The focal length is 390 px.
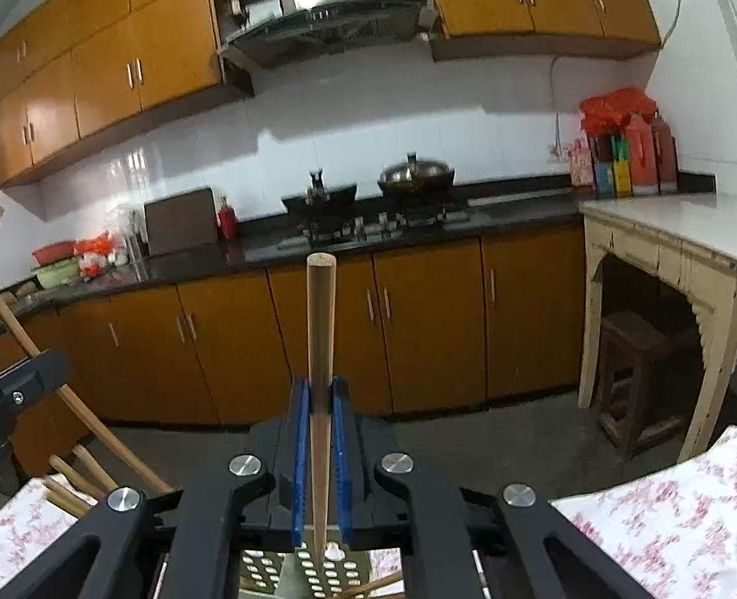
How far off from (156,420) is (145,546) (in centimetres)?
193.0

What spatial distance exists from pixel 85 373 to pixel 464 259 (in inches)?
71.63

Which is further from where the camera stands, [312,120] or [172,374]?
[312,120]

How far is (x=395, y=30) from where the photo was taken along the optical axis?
142.5 centimetres

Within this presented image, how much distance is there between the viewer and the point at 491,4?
3.887 feet

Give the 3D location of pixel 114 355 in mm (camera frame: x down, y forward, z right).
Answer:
(268, 1517, -1148)

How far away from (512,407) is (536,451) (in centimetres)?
29.0

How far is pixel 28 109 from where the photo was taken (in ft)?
4.368

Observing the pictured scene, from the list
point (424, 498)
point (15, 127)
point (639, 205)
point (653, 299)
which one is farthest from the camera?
point (15, 127)

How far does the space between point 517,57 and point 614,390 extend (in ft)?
5.077

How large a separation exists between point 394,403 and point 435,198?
824 millimetres

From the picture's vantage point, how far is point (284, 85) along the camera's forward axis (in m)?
1.665

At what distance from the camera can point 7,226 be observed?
5.218 ft

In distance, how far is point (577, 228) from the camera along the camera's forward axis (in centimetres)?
126.4

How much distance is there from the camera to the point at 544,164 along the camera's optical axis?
67.79 inches

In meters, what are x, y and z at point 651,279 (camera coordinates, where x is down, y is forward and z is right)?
(-0.068, 1.277, 1.139)

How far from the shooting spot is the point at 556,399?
150.0 centimetres

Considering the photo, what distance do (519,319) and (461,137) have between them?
0.895 meters

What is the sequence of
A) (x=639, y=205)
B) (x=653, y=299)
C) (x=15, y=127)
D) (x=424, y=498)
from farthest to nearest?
(x=15, y=127) > (x=653, y=299) > (x=639, y=205) > (x=424, y=498)

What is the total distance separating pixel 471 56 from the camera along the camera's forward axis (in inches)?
60.92

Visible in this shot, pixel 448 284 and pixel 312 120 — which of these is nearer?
pixel 448 284

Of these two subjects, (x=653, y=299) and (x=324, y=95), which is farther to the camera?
(x=324, y=95)

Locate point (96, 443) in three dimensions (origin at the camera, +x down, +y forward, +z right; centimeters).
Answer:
(74.3, 153.5, -133.5)
